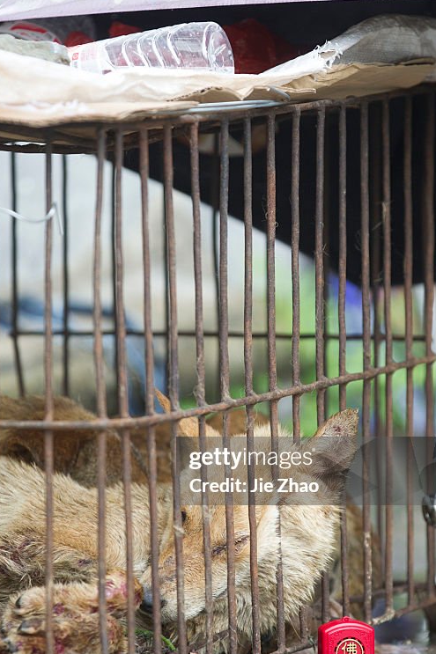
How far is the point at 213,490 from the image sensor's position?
11.5 feet

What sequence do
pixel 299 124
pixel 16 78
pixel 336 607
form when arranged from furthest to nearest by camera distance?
1. pixel 336 607
2. pixel 299 124
3. pixel 16 78

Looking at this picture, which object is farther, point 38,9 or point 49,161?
point 38,9

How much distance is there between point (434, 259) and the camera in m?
4.70

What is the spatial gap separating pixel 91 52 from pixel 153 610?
5.58 feet

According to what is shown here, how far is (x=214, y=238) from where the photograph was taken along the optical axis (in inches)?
193

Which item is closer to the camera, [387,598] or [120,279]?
[120,279]

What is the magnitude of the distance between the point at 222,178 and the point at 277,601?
1.37m

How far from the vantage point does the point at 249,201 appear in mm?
3436

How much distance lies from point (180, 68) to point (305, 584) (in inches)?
69.8

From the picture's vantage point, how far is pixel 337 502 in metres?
3.84

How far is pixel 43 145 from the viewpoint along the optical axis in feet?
11.5

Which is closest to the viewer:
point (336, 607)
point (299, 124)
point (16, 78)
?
point (16, 78)

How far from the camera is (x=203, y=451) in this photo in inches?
132

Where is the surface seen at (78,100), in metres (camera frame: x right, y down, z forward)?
(-0.36, -0.59, 2.91)

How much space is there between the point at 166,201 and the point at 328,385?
0.91 m

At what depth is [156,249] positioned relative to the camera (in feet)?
26.4

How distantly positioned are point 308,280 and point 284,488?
147cm

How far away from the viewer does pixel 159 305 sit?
7523 millimetres

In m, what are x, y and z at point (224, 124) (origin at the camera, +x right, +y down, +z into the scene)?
(0.02, -0.60, 3.29)

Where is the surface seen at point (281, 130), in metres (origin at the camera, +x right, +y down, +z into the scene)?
(0.25, -0.76, 4.32)

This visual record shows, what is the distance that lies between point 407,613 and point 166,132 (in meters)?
2.50

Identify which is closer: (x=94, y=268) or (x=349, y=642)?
(x=94, y=268)
